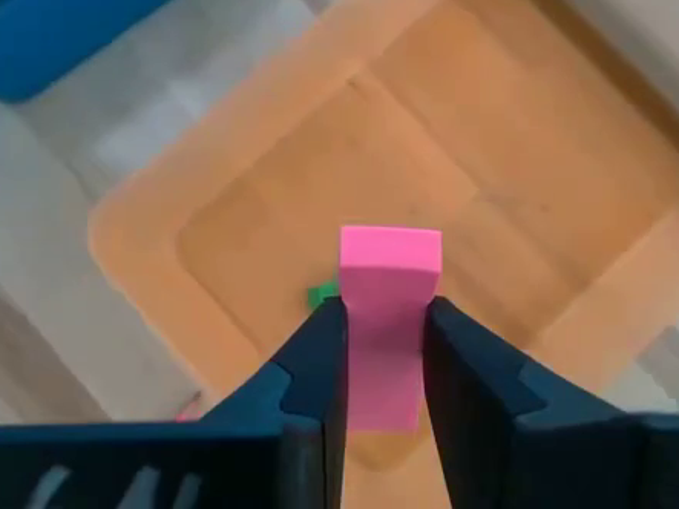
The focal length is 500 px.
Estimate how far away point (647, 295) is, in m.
0.258
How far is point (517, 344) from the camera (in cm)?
25.6
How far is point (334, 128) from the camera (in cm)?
26.5
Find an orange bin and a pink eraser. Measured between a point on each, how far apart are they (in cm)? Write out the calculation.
Orange bin: pixel (457, 112), depth ≈ 26.6 cm
Pink eraser: pixel (388, 255), depth ≈ 10.0 cm
Difference across the image ≈ 8.7 cm
Depth difference = 26.6 - 10.0 = 16.6 cm
Total distance = √(difference across the image² + depth difference²) = √(8.7² + 16.6²) = 18.7 cm
